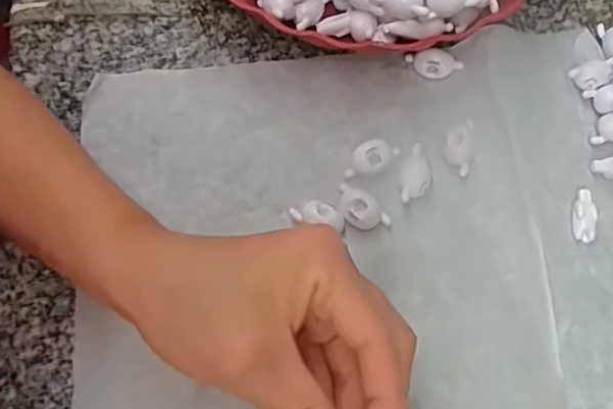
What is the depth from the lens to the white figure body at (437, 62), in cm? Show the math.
Edges: (405, 57), (462, 67)
True size parallel to the image plane ~ 3.5 cm
Apparent size = sqrt((462 - 405)**2 + (67 - 57)**2) = 58 px
Focal length ~ 580 px
Depth = focal length * true size / apparent size = 580 * 3.5 / 58 = 35.0 cm
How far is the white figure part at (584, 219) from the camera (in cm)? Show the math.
Edges: (587, 188), (581, 243)
True size parallel to the image plane ~ 3.2 cm
Apparent size = sqrt((587 - 581)**2 + (243 - 188)**2) = 55 px
Depth = focal length * true size / apparent size = 580 * 3.2 / 55 = 33.7 cm
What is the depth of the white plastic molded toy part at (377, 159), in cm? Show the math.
Edges: (352, 152), (399, 152)
True size parallel to the image plane ~ 2.6 cm
Apparent size = 399 - 352 = 47 px
Depth = focal length * true size / apparent size = 580 * 2.6 / 47 = 32.1 cm
